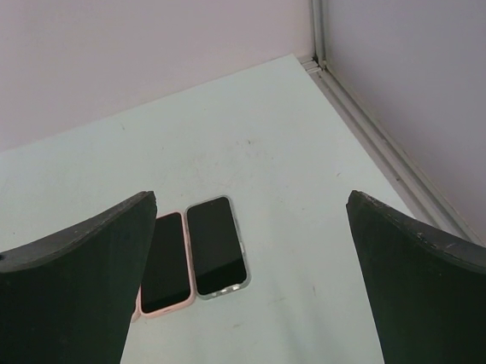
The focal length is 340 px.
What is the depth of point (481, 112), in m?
0.39
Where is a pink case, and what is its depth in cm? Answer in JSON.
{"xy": [190, 300], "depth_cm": 42.9}
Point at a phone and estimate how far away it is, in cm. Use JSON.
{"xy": [221, 274], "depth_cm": 44.6}
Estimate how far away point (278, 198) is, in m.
0.52
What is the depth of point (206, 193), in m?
0.55
